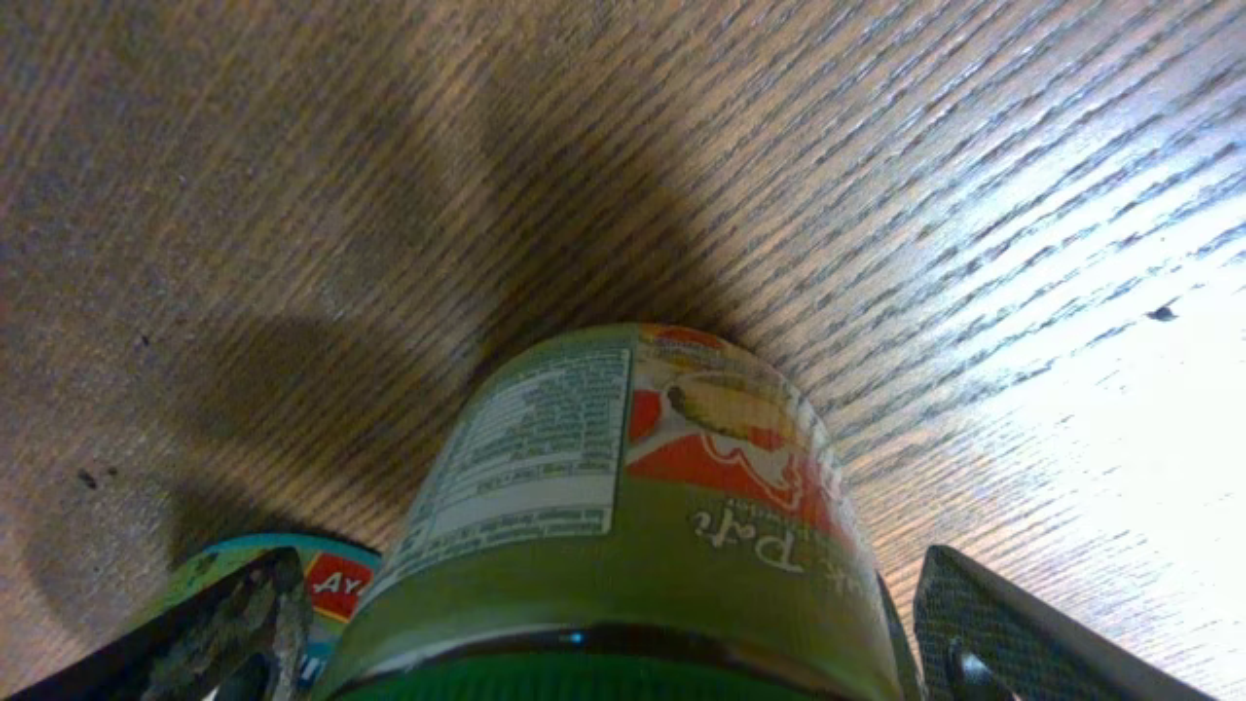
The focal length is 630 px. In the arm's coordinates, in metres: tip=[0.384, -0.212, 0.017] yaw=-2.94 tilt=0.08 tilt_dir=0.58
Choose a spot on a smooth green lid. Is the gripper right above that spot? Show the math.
Smooth green lid: pixel (573, 668)
Where the gripper would land: (626, 481)
Error right in the image ~ 0.001 m
Error up in the image ~ 0.033 m (measured in the arm's xy plane; from this camera angle, the point appears below the landing spot)
Image right, in the arm's axes = (cos(yaw), sin(yaw)) = (cos(-2.94), sin(-2.94)) = (-0.980, -0.200)
Image up, in the arm's axes = (-sin(yaw), cos(yaw)) = (0.200, -0.980)
Move = error right * image right + error up * image up = 0.001 * (-0.980, -0.200) + 0.033 * (0.200, -0.980) = (0.006, -0.033) m
New position = tip + move = (0.384, -0.212) + (0.006, -0.033) = (0.390, -0.245) m
Length of the move = sqrt(0.006**2 + (-0.033)**2) = 0.034 m
Lined up (within 0.02 m)? 0.034 >= 0.02, so no
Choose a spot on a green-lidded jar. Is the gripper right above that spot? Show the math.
Green-lidded jar: pixel (629, 561)
Where the gripper would land: (626, 481)
Error right in the image ~ 0.004 m
Error up in the image ~ 0.034 m (measured in the arm's xy plane; from this camera angle, the point appears below the landing spot)
Image right, in the arm's axes = (cos(yaw), sin(yaw)) = (cos(-2.94), sin(-2.94)) = (-0.980, -0.200)
Image up, in the arm's axes = (-sin(yaw), cos(yaw)) = (0.200, -0.980)
Move = error right * image right + error up * image up = 0.004 * (-0.980, -0.200) + 0.034 * (0.200, -0.980) = (0.003, -0.034) m
New position = tip + move = (0.384, -0.212) + (0.003, -0.034) = (0.387, -0.246) m
Length of the move = sqrt(0.003**2 + (-0.034)**2) = 0.034 m
Lined up (within 0.02 m)? 0.034 >= 0.02, so no
